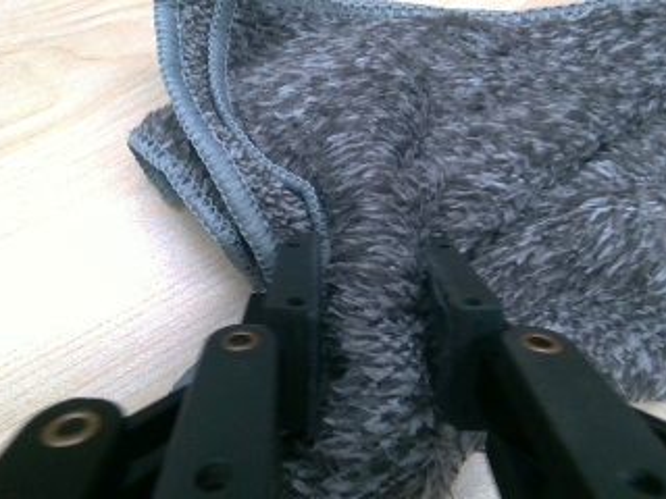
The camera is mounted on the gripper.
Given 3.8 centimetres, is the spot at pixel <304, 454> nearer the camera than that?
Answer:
No
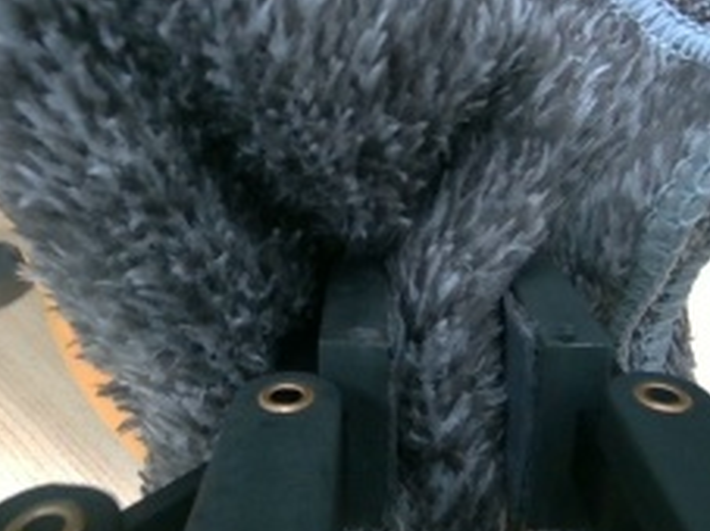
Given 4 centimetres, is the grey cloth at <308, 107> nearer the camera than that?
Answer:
No
